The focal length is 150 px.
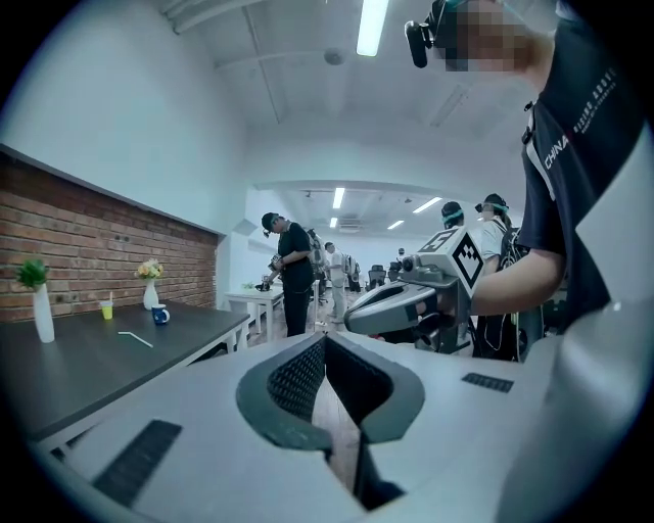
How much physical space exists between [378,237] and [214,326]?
438.2 cm

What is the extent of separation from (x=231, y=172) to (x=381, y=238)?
13.048 feet

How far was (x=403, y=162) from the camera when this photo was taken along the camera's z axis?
1.78 m

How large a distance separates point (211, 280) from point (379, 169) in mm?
2489

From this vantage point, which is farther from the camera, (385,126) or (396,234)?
(396,234)

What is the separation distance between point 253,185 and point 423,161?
94.22 inches

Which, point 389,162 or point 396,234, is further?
point 396,234

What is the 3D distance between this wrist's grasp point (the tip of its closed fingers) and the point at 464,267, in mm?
156

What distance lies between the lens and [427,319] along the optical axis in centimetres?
15.2

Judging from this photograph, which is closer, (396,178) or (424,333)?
(424,333)

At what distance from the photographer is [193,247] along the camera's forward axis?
1.25m

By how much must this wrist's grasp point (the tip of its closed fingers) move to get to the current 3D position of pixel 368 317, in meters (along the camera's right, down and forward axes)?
(0.036, 0.008, 0.039)

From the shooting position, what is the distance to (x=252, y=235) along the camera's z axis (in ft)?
7.46

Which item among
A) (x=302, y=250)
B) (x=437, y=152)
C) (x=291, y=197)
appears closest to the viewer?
(x=302, y=250)

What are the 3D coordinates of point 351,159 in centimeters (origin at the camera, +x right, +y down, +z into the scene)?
(33.0, -127.7, 179.0)

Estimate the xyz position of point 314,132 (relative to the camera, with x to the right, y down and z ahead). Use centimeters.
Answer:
(-15.9, -175.7, 179.4)

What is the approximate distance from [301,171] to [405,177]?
4.478ft

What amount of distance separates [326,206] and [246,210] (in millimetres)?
2981

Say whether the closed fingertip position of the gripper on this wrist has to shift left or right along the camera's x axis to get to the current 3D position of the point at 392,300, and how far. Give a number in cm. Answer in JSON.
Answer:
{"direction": "right", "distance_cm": 6.5}

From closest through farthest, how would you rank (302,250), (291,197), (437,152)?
(302,250) → (437,152) → (291,197)

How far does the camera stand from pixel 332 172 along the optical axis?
5.878 ft

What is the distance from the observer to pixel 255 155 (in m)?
1.80

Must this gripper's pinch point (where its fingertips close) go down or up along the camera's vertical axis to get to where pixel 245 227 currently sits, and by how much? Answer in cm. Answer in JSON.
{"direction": "up", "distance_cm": 44.8}

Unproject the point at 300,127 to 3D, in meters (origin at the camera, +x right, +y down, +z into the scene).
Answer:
(-0.353, -1.877, 1.798)

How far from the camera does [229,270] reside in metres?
1.62

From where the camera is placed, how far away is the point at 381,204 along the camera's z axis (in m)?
4.06

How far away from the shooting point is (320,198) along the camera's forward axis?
397.8cm
